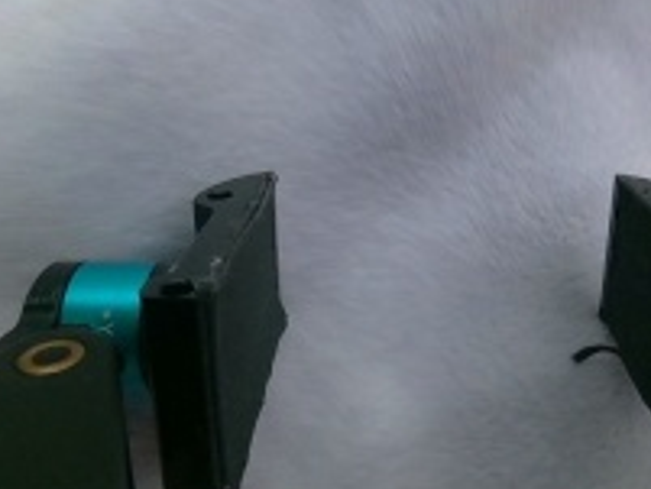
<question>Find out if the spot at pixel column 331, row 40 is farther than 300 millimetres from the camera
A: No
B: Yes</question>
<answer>A</answer>
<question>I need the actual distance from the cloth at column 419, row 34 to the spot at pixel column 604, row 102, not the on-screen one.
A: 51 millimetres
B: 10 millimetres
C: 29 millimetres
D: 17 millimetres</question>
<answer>A</answer>
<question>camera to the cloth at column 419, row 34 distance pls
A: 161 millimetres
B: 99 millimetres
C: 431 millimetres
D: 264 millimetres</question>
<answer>A</answer>
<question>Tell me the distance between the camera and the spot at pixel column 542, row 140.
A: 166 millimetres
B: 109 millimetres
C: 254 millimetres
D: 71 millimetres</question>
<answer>A</answer>
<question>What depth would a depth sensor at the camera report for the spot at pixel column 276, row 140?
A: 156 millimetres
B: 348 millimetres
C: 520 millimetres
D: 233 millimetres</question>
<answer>A</answer>
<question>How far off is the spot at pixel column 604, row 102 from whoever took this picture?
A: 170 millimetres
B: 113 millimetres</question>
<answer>A</answer>
